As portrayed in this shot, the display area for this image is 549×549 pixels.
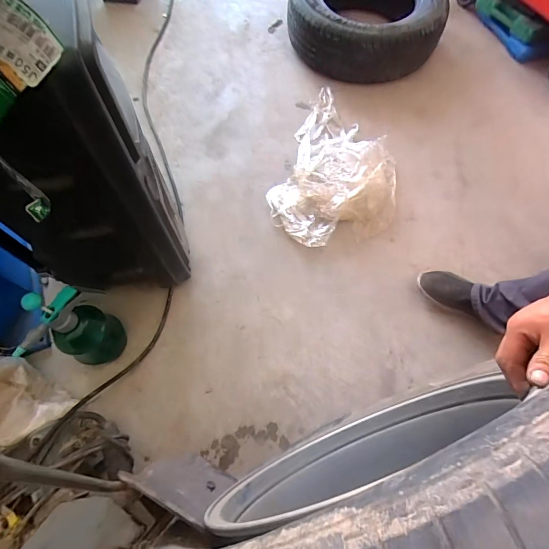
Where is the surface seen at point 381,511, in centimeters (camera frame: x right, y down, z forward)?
(6.8, 14.9, 21.5)

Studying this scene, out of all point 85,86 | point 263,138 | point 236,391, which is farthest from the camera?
point 263,138

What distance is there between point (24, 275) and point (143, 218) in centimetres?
49.5

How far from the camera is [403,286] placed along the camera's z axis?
37.57 inches

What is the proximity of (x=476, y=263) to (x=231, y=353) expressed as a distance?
0.734m

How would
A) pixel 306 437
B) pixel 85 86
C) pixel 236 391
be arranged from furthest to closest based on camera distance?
pixel 236 391 → pixel 306 437 → pixel 85 86

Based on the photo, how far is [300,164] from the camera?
104.5cm

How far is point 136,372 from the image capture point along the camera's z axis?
0.854 m

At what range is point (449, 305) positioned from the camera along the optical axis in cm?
87.7

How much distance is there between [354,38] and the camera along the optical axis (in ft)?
3.640

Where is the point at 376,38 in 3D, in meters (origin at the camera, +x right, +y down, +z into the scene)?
(0.335, -0.771, 1.118)

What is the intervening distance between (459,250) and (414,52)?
0.728 m

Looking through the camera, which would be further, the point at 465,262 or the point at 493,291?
the point at 465,262

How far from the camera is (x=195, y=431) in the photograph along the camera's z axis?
80.7 centimetres

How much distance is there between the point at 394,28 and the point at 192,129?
74.9 centimetres

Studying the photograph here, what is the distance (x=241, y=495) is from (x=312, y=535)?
383 millimetres

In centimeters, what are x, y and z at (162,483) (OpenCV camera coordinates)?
(-17.2, 31.9, 52.1)

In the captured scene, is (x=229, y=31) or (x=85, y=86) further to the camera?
(x=229, y=31)

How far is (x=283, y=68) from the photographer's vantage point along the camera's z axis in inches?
51.53

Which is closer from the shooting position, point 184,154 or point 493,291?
point 493,291

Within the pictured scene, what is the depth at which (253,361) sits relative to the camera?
880 mm

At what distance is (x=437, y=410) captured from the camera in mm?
643

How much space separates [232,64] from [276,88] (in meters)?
0.220
